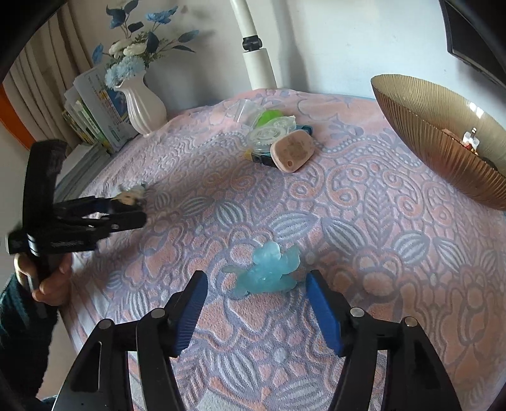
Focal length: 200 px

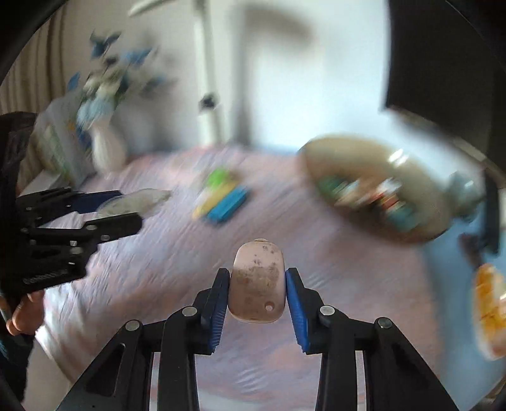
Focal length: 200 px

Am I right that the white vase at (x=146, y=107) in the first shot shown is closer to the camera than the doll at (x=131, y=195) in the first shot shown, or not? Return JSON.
{"answer": false}

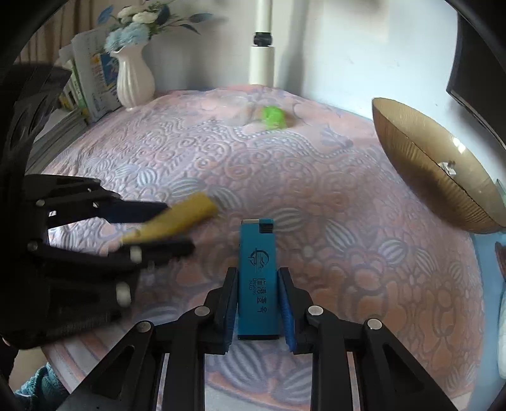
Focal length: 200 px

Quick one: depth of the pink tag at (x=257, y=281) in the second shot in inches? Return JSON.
{"answer_in": 4.2}

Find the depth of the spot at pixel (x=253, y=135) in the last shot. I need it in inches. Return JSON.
{"answer_in": 9.0}

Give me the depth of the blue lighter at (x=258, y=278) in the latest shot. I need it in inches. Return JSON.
{"answer_in": 4.4}

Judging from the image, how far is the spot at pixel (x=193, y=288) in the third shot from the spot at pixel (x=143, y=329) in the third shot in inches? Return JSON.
{"answer_in": 2.3}

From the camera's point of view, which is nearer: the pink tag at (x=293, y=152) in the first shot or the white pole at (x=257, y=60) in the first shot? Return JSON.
{"answer": "pink tag"}

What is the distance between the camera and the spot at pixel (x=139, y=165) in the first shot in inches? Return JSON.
{"answer_in": 11.8}

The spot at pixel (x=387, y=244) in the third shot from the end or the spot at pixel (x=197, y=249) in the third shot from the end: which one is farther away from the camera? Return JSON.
{"answer": "spot at pixel (x=197, y=249) in the third shot from the end"}

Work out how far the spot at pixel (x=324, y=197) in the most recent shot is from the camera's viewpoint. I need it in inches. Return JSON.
{"answer_in": 6.7}

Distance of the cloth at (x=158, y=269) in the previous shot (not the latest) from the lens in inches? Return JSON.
{"answer_in": 8.6}

